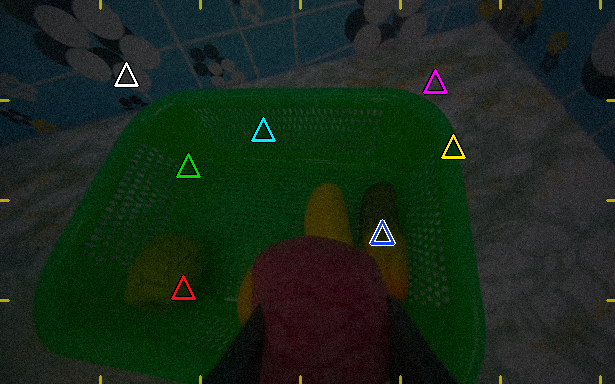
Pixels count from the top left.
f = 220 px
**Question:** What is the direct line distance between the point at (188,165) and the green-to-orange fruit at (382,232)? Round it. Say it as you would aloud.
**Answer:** twenty-nine centimetres

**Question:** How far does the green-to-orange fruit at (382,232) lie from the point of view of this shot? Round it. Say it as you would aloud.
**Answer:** twenty-two centimetres

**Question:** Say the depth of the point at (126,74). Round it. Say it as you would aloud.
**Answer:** thirty-nine centimetres

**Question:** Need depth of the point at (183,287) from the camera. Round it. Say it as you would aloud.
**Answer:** twenty-one centimetres

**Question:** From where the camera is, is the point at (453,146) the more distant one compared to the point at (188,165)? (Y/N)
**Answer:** N

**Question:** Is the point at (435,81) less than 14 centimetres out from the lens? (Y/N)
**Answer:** N

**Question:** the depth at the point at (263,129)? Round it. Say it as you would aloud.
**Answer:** twenty-nine centimetres

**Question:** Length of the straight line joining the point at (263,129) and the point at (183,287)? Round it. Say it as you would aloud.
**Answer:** nineteen centimetres

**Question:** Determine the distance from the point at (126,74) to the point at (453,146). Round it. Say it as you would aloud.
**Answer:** fifty-five centimetres

